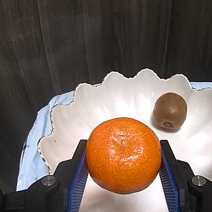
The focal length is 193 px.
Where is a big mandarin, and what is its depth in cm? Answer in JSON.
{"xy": [124, 155], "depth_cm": 9.2}
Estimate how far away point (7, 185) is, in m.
0.484
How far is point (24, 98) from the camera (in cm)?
41.3
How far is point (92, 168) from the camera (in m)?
0.094
